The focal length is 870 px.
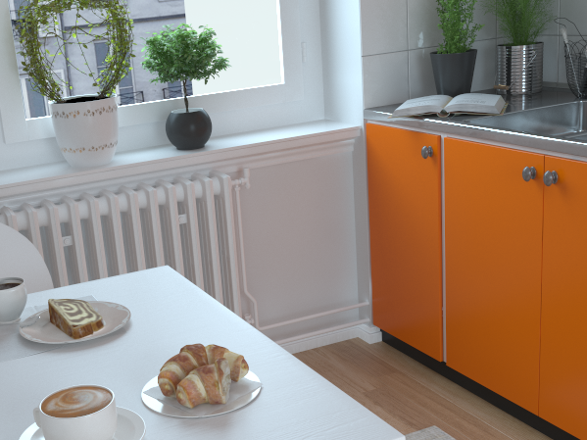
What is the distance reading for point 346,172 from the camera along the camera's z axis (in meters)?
3.17

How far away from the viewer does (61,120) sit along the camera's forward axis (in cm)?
263

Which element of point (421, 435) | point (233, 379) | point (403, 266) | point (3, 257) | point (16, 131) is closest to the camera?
point (233, 379)

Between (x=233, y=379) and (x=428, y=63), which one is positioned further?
(x=428, y=63)

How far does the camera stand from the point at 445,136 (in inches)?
106

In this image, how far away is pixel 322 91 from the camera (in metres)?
3.27

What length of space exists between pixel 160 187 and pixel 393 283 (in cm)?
89

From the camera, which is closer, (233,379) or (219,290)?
(233,379)

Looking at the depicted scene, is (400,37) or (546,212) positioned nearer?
(546,212)

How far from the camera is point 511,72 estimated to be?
121 inches

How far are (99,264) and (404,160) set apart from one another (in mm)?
1037

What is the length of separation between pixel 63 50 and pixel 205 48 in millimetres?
460

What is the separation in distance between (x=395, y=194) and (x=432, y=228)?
213mm

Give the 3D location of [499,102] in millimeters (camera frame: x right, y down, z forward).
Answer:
(632, -362, 2805)

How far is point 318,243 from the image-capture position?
10.4ft

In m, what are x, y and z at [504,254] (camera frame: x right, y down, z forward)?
(0.59, 0.10, 2.53)

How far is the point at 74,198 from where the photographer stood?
270cm

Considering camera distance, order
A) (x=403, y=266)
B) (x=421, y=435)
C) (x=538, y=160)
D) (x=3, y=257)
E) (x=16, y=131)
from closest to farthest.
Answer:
(x=3, y=257) → (x=538, y=160) → (x=421, y=435) → (x=16, y=131) → (x=403, y=266)

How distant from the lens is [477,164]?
2566 millimetres

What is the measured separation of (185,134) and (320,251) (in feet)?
2.29

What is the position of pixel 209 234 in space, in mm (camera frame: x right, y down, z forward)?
(-274, 48, 2820)

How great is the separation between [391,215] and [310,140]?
374mm

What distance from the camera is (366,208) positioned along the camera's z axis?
3141mm
